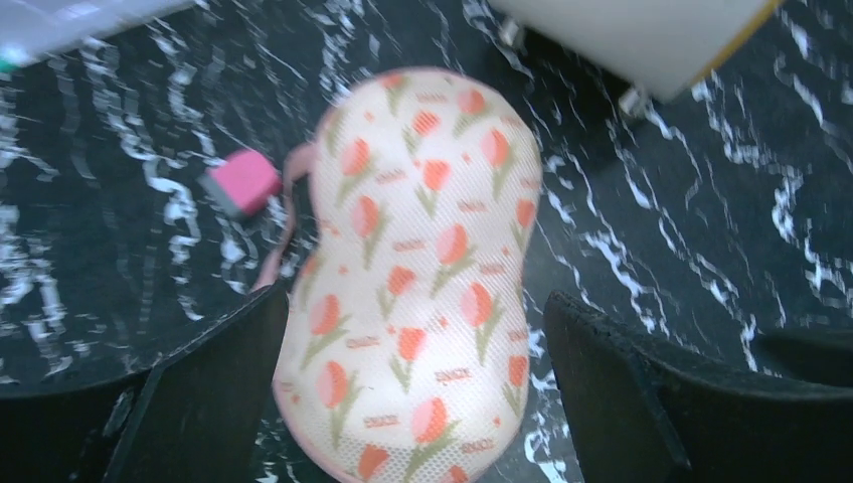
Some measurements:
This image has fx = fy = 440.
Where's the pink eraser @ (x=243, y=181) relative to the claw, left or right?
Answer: left
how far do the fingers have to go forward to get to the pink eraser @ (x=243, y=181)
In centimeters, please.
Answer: 18.1
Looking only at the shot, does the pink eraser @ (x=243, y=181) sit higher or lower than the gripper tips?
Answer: higher
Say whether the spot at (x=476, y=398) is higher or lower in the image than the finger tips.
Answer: lower
